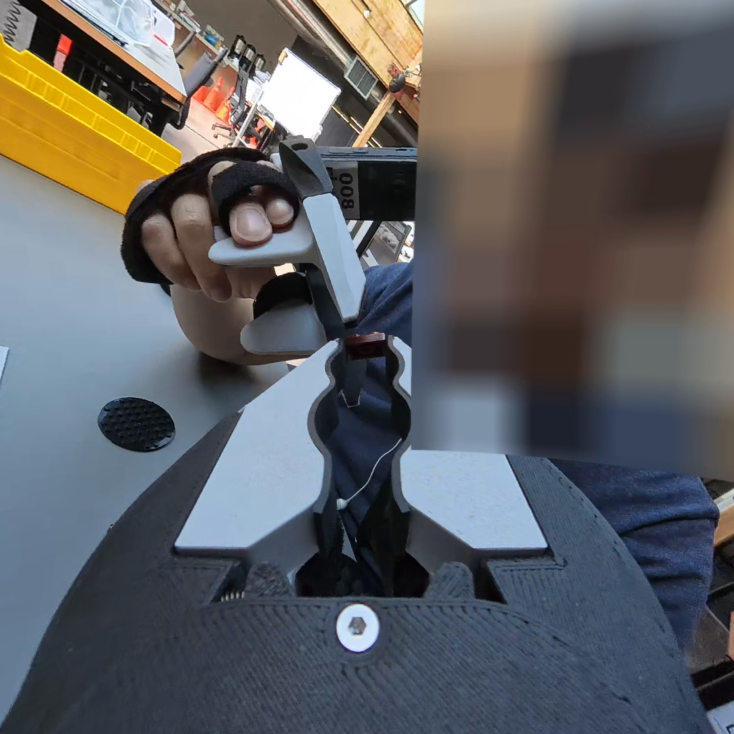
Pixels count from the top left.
How much farther the spot at (157,192) is than the spot at (164,530) from the camera: 0.13 metres.
From where the picture was taken, the spot at (192,209) is about 0.19 metres away.
The scene depth at the spot at (350,443) is 0.46 metres.
Seen from the camera, the spot at (108,232) lies at a depth of 0.56 metres.
The z-distance from the camera to the spot at (98,66) is 1.45 metres.
The spot at (192,209) and the spot at (171,328) are 0.34 metres apart.
The spot at (171,328) appears at a camera distance of 0.49 metres.
